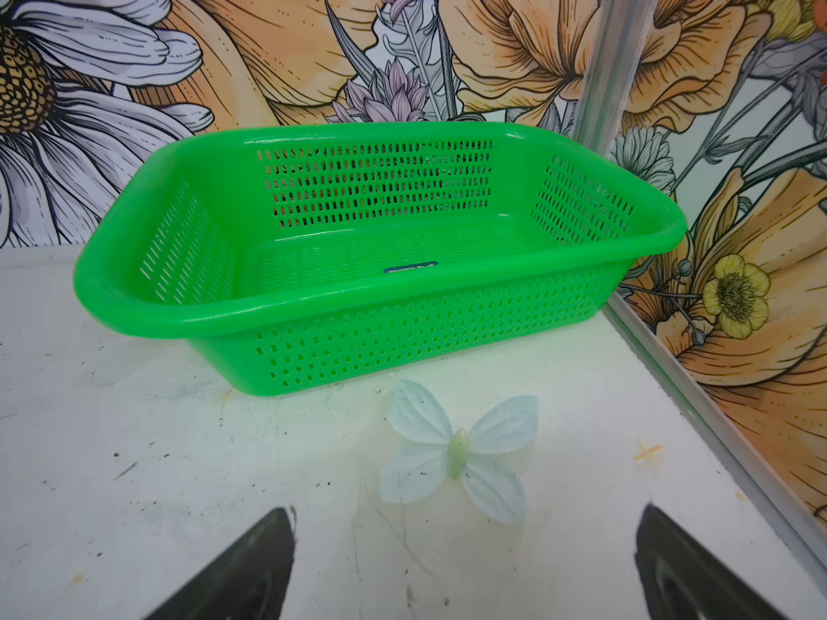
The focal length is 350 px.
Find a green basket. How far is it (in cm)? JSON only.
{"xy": [334, 252], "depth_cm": 36.2}
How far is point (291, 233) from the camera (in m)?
0.368
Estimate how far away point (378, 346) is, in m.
0.224
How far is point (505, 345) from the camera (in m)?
0.287
